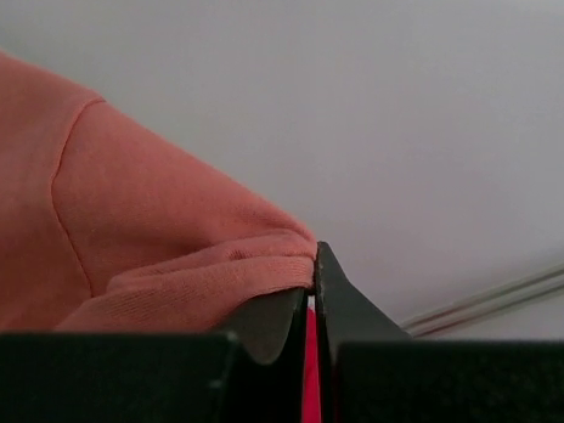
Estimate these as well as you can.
Input: Can you tell me whether the spot at (134, 215) or the spot at (309, 68) is closer to the camera? Answer in a sentence.
Output: The spot at (134, 215) is the nearer one.
Input: Tell me how far into the scene the spot at (236, 295) sits, measured from the camera. Answer in inches. Round it. Tell me briefly.
Output: About 4 in.
Input: Camera distance of the spot at (55, 196)? Answer in inches. Round it. Answer in a sentence.
Output: That's 6 in.
Input: How much extra depth does the spot at (161, 37) have over the spot at (60, 196)? Answer in inches. Round it. Tell me briefly.
Output: Just about 16 in.
Input: Along the viewing direction, how far away is the spot at (458, 287)? Answer in inches. Round it. Tell me briefly.
Output: 30 in or so.
